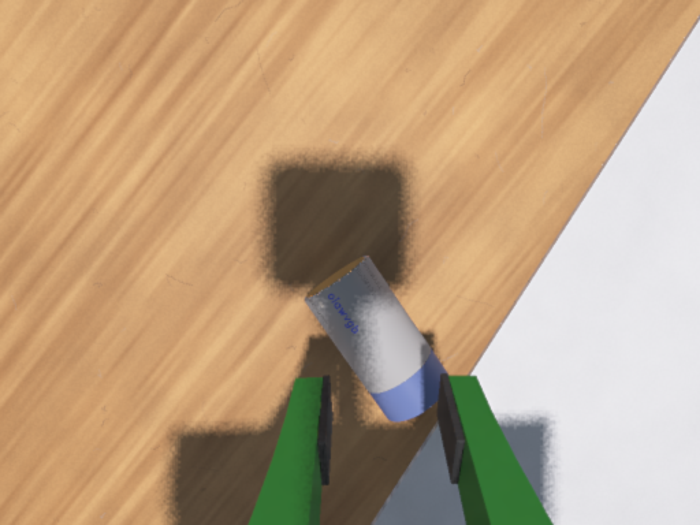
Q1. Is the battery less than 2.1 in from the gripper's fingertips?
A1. yes

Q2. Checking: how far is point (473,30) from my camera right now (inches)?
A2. 5.9

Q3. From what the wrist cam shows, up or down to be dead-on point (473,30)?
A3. up

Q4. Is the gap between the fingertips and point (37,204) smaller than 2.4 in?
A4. no

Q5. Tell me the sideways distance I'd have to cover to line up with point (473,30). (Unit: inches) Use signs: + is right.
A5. 1.3

